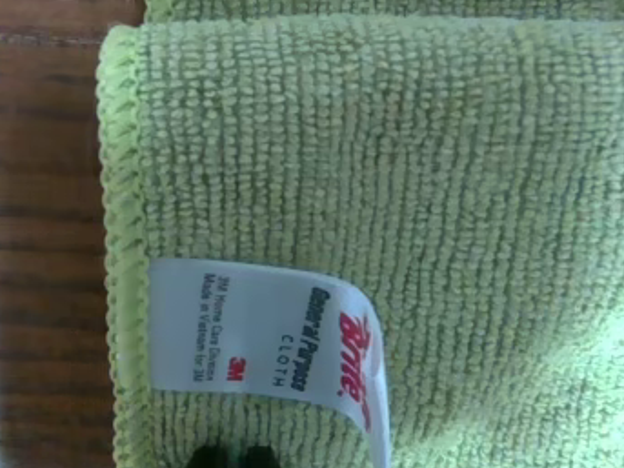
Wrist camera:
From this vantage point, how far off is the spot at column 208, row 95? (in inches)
Approximately 2.9 in.
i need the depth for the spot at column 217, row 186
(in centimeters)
Approximately 7.7 cm.
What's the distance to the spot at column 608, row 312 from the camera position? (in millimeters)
Approximately 91 mm.
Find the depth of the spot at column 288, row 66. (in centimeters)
Approximately 7.6 cm.
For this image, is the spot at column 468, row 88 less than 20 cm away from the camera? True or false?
True.
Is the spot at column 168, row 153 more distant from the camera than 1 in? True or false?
True.
